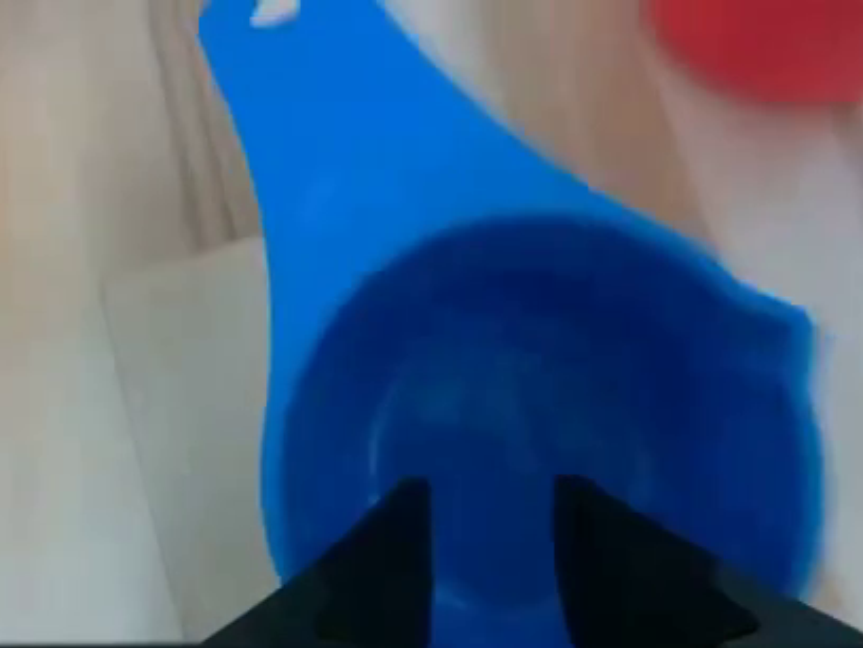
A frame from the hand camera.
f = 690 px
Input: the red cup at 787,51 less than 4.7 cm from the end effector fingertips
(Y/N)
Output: N
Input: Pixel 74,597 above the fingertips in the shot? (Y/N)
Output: N
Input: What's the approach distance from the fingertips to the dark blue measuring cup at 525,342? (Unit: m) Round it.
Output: 0.03 m
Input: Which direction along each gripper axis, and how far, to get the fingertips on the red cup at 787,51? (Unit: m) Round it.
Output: 0.06 m right, then 0.07 m up, then 0.06 m forward
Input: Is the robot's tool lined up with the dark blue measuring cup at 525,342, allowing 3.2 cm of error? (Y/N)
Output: Y
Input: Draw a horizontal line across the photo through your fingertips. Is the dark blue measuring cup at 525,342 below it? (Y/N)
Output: N
